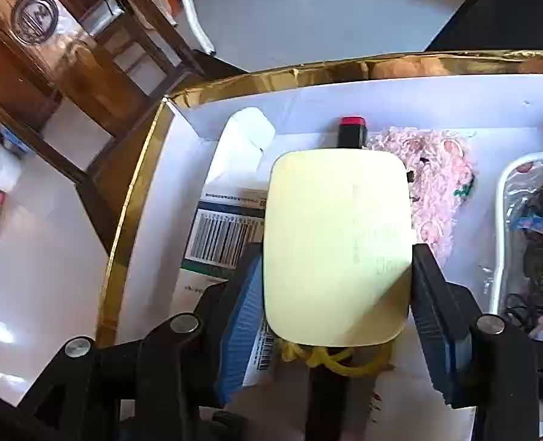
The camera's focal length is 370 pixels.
How much more remote from the camera is the gold-rimmed white box at (475,94) than the pale yellow case at (336,247)?
=> Around 0.8 inches deeper.
What's the spatial distance between the barcoded carton at (224,229) and the pale yellow case at (336,247)?
=> Approximately 2.1 inches.
How far is the red cap at (352,127) from where the picture was taken?
=> I'd say 6.0 inches.
Quick one: depth of the barcoded carton at (224,229)?
=> 5.7 inches.
Check whether the spot at pixel (436,331) lies at a greater depth than the spot at pixel (535,399).
=> Yes
what depth is the spot at pixel (308,274) at
=> Estimated at 4.1 inches.
Distance from camera: which is greater, the spot at pixel (166,356) or the spot at pixel (370,340)?
=> Farther: the spot at pixel (370,340)
is the spot at pixel (87,278) nearer to camera compared to the spot at pixel (539,364)
=> No
